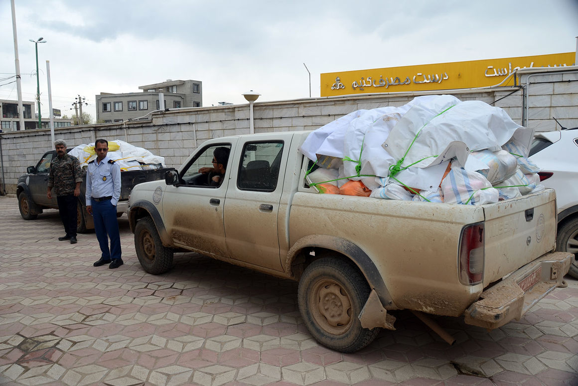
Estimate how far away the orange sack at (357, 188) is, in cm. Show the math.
Opposite edges: (339, 188), (371, 190)
Real span ~ 26.2 cm
Span in pixels = sqrt((371 - 339)**2 + (190 - 188)**2) = 32 px
Focal length ~ 420 px
Depth = focal length * real span / span in pixels = 420 * 26.2 / 32 = 343.9 cm
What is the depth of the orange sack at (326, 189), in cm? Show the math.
Opposite edges: (316, 188), (339, 189)
Real span ~ 20.2 cm
Span in pixels = sqrt((339 - 316)**2 + (189 - 188)**2) = 23 px
Depth = focal length * real span / span in pixels = 420 * 20.2 / 23 = 368.9 cm
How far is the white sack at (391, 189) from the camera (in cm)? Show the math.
Opposite edges: (371, 190), (413, 195)
Real span ~ 31.4 cm
Span in pixels = sqrt((413 - 371)**2 + (195 - 190)**2) = 42 px
Depth = focal length * real span / span in pixels = 420 * 31.4 / 42 = 314.0 cm
